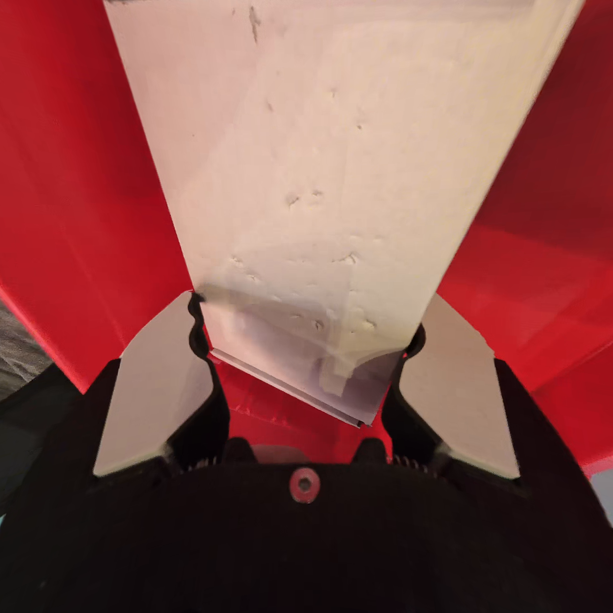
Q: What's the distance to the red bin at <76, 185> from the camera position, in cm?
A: 10.1 cm
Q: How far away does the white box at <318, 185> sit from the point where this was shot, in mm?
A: 72 mm
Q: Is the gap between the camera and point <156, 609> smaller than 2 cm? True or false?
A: false
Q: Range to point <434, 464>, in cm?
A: 6.0 cm
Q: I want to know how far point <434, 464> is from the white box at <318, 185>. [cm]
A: 7.7 cm
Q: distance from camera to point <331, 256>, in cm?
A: 8.4 cm
